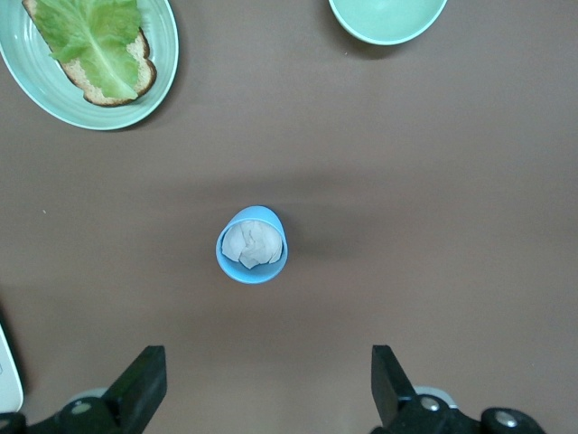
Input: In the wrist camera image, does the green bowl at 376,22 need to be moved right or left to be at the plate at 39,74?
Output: left
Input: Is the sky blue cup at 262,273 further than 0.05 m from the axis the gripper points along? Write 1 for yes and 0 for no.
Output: 0
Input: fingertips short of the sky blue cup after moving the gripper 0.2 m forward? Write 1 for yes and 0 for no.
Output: 1
